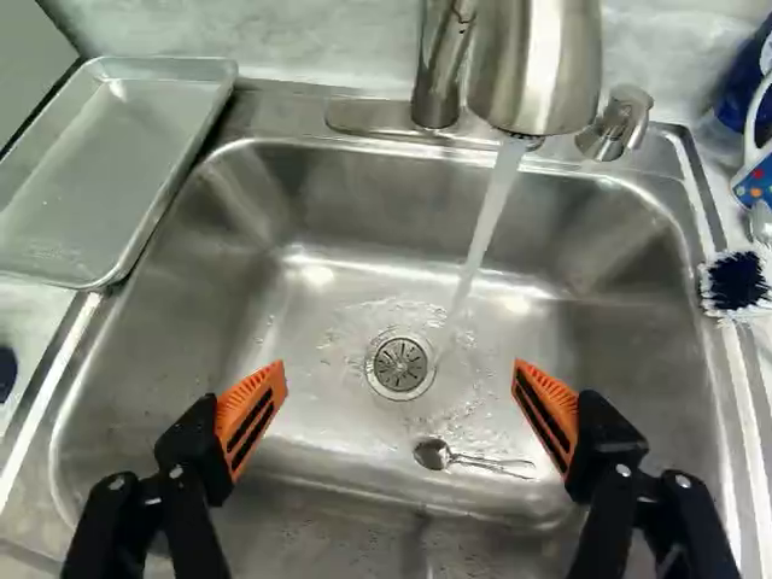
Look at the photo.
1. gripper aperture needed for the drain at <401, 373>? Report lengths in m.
0.104 meters.
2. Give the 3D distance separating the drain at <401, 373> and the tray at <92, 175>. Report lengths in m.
0.456 meters.
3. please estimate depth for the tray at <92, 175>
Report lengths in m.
0.316 meters.
